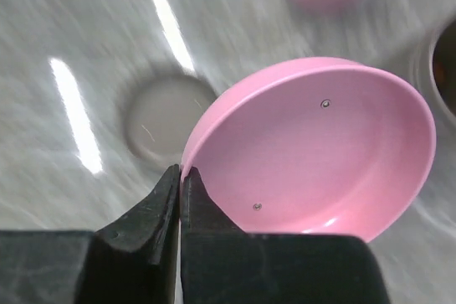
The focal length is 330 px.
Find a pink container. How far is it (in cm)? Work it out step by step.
Location: (320, 140)
Edge pixels: (190, 136), (433, 155)
Apparent size = √((433 - 190)² + (155 - 136)²) = 244 px
Actual size ≈ 10.5 cm
Depth = focal length × actual size / apparent size = 330 × 10.5 / 244 = 14.2 cm
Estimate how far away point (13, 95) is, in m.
0.383
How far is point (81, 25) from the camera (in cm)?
39.5
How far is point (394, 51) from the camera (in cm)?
37.9
